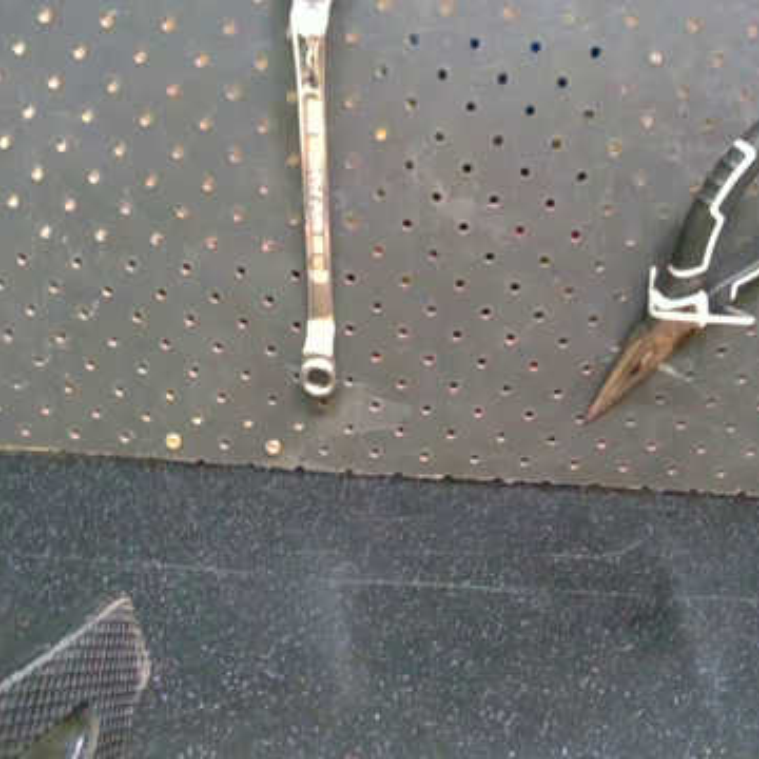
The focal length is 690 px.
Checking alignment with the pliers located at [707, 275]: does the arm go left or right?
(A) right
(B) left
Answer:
A
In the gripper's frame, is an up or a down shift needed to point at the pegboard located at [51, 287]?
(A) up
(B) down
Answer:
B
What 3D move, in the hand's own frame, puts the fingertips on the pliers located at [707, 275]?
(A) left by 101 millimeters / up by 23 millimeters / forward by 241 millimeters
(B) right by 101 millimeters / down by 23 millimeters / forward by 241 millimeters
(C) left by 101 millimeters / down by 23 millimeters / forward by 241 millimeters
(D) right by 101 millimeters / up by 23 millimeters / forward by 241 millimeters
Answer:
B
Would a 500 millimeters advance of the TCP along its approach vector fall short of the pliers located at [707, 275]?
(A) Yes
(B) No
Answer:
B
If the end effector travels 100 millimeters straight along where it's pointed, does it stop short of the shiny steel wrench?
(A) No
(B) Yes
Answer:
B
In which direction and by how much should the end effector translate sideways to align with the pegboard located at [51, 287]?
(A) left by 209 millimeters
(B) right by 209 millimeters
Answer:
A
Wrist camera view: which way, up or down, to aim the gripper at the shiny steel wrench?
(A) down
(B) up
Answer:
B
